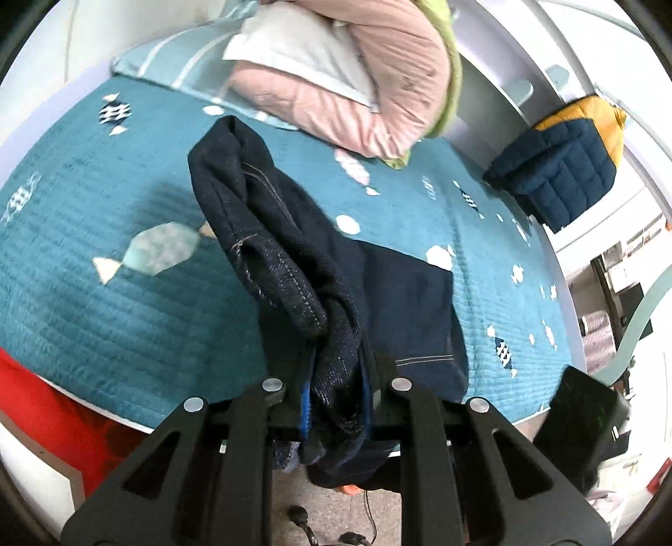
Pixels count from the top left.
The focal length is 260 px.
Which is farther away in this picture, point 549,270 or point 482,274?
point 549,270
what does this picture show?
a black gripper holds a bunched-up piece of dark denim clothing over a bed with a blue, fish-patterned quilt.
How far is the white pillow located at 336,75 away from point 315,272?
about 49.5 centimetres
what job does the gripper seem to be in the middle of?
handling or folding dark denim clothing
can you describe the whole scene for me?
a wide fisheye view looks down on a bed covered in a teal-blue quilt with fish designs, with pink and white bedding piled at the far end and a navy and yellow quilted item by the edge. in front, a black gripper has hold of some dark denim clothing. there's red fabric on the left and a cluttered bit of room on the right.
Camera distance of the white pillow located at 336,75?
about 41.2 centimetres
